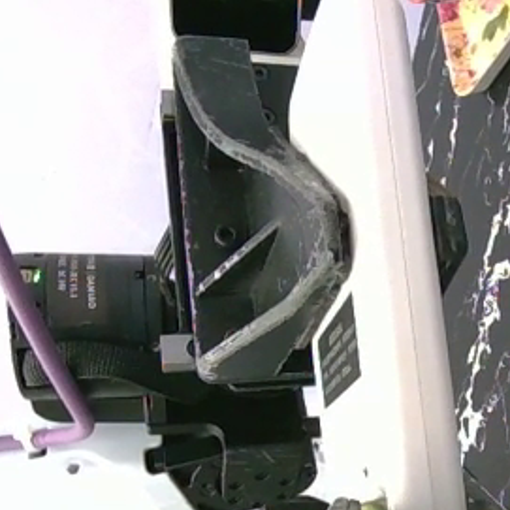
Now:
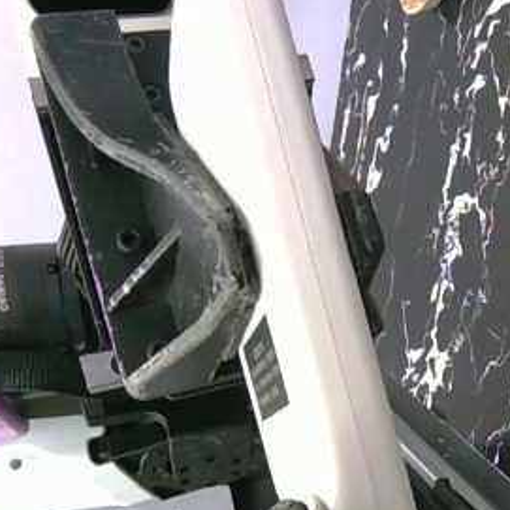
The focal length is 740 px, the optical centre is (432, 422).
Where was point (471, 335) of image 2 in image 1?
[505, 396]
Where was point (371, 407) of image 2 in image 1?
moved
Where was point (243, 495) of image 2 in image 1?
out of view
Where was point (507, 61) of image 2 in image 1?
out of view
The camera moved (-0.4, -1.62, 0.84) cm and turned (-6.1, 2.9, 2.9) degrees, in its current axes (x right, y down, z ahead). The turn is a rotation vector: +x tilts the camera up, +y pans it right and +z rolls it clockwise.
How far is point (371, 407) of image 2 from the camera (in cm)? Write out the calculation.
In image 1: it moved, so can't triangulate
Depth ≈ 12.8 cm
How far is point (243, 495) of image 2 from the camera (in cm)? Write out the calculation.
In image 1: out of view, so can't triangulate
Depth ≈ 48.4 cm
